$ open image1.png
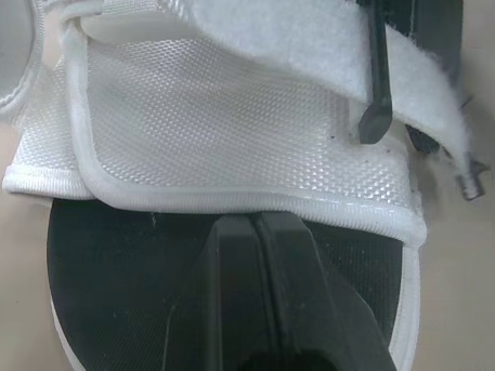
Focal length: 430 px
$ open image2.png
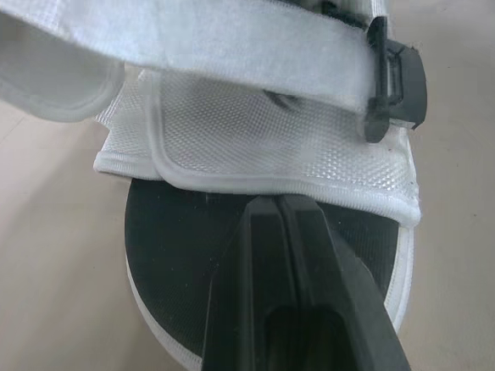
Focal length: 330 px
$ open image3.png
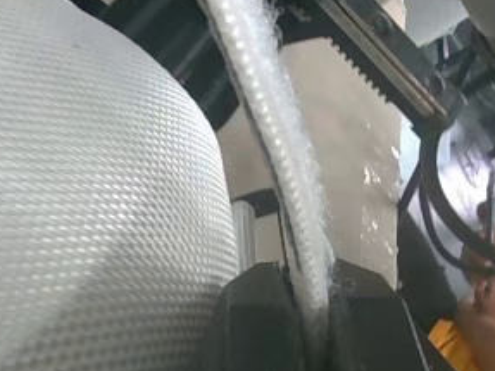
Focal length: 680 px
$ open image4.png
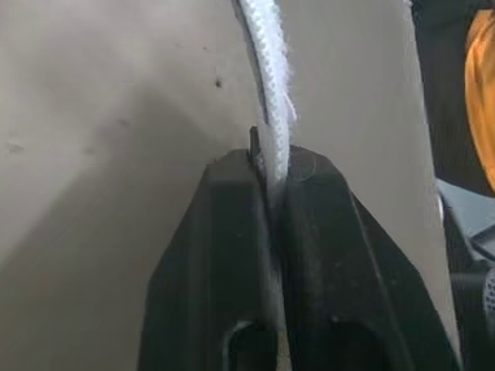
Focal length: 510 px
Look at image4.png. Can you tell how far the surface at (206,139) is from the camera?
11.0 cm.
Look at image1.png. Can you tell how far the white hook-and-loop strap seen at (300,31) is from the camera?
8.0 cm.
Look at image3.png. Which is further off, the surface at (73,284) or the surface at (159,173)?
The surface at (159,173).
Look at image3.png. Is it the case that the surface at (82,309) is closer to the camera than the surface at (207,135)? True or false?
True.
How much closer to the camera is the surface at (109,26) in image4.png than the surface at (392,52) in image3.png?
4.5 cm.
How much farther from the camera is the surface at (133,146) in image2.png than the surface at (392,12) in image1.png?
2.5 cm.
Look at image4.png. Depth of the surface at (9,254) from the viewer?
7.8 cm.
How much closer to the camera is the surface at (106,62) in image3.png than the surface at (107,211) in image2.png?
2.4 cm.
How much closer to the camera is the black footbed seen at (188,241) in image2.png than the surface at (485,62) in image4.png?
70.1 cm.
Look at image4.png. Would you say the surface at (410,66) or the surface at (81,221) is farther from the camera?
The surface at (410,66).
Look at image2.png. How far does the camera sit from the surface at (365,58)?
8.2 cm.
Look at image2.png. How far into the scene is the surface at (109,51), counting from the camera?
6.3 cm.
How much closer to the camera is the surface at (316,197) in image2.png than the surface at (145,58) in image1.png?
2.9 cm.
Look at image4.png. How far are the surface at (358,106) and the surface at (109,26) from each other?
7.2 cm.
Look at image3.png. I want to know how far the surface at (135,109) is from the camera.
10.1 cm.
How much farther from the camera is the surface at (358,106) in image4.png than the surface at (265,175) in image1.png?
4.2 cm.
